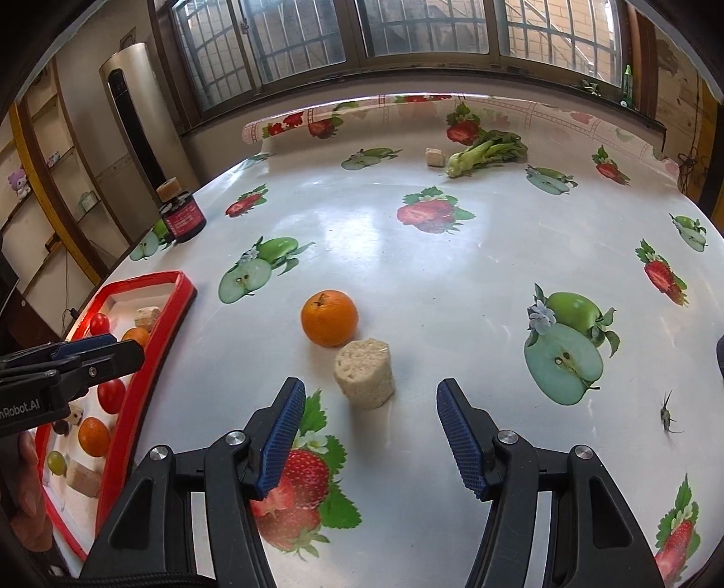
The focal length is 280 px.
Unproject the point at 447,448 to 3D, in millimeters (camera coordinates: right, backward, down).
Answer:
(40, -127, 70)

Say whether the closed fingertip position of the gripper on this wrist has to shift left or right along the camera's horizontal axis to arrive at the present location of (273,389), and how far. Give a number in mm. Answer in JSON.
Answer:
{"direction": "left", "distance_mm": 62}

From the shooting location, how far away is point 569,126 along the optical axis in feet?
0.967

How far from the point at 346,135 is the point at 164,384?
18.98 inches

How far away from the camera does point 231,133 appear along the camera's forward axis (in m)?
1.327

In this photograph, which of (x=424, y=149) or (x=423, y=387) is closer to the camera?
(x=423, y=387)

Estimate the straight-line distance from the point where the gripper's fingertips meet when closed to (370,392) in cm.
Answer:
0.2

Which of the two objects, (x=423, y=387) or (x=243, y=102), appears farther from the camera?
(x=243, y=102)

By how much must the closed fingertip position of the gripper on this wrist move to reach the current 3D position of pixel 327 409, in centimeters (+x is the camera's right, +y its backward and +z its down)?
(-2.5, -2.2, 1.9)

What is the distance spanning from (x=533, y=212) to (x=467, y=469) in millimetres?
260

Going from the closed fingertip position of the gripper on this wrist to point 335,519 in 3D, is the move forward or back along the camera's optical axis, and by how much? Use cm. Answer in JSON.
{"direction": "back", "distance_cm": 1.9}

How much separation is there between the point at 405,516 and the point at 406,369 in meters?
0.084

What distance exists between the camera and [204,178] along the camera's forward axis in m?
1.670

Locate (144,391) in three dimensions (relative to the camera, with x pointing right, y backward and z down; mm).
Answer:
(-179, -162, 64)

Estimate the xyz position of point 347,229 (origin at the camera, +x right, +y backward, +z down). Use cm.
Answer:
(-2.1, -25.8, -7.8)

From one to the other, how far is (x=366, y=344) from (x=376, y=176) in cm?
27.4

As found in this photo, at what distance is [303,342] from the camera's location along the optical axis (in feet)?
0.602

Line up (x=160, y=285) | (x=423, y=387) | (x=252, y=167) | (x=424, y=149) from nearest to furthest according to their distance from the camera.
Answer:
1. (x=423, y=387)
2. (x=160, y=285)
3. (x=424, y=149)
4. (x=252, y=167)

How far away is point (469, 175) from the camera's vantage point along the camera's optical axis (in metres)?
0.298

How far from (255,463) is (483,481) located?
0.208 ft

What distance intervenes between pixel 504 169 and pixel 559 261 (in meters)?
0.184

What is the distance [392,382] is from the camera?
0.492 ft

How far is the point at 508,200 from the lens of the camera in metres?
0.255

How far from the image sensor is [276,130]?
0.401m

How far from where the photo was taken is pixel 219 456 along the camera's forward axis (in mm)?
64

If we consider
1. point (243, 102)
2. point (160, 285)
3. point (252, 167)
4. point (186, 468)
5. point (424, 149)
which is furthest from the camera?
point (243, 102)

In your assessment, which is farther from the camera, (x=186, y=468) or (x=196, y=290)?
(x=196, y=290)
